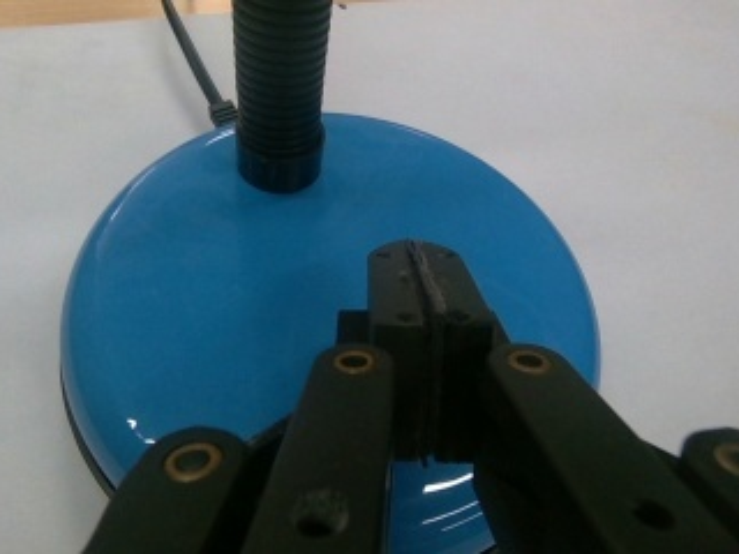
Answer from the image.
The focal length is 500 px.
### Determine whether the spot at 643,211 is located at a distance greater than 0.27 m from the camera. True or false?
false

